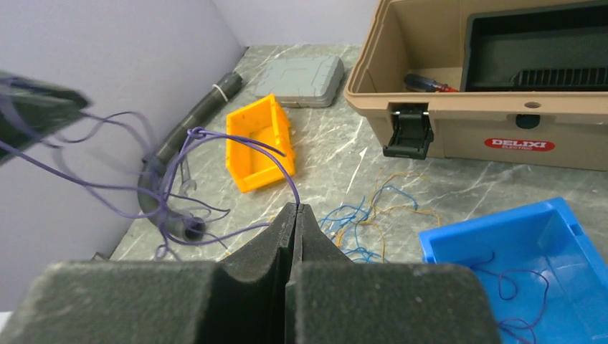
The surface at (570, 140) sits 15 inches from the camera.
The camera is separated from the surface at (125, 72) by 29 inches.
Along the camera's viewing axis, the surface at (435, 132) is 17 inches out.
